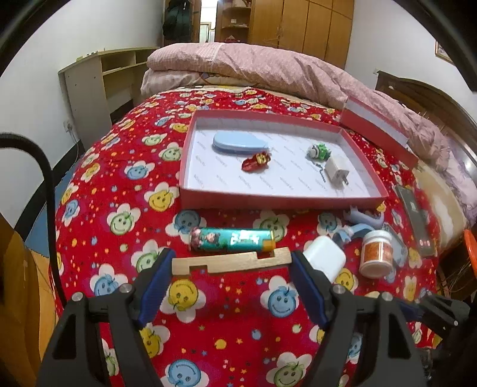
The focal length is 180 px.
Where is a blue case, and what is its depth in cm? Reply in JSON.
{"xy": [238, 143], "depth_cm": 23.9}
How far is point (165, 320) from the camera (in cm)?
12.3
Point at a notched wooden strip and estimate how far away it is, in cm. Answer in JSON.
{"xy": [231, 262], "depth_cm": 10.5}
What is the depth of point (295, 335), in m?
0.120
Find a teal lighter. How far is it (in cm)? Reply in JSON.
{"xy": [232, 239], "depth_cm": 16.3}
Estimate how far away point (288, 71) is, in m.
0.594
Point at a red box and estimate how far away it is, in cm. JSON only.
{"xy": [280, 196], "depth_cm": 16.8}
